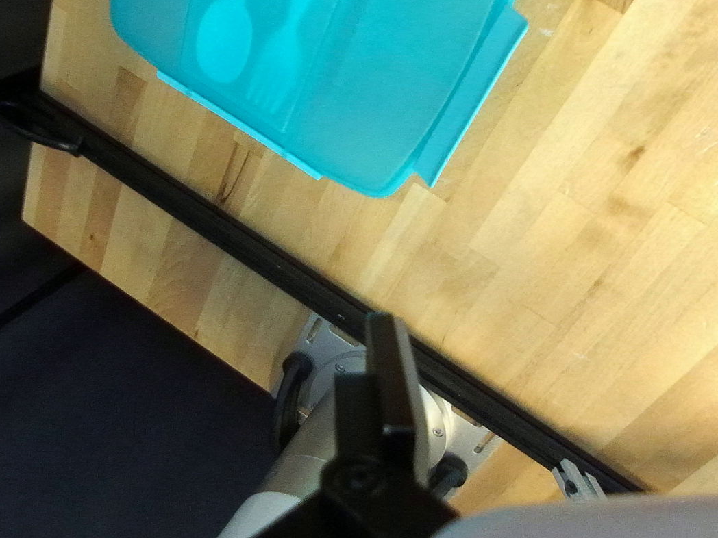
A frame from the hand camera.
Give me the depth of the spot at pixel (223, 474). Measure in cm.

About 100.9 centimetres.

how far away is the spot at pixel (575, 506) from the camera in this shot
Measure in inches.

It's about 3.1 inches away.

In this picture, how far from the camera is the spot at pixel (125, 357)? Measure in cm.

Depth: 106.0 centimetres.

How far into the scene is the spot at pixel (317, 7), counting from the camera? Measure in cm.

About 41.0 centimetres.

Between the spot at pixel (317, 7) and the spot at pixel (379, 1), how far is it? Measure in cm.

Around 3.8 centimetres, point to point.

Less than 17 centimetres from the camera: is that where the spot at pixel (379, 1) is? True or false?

false

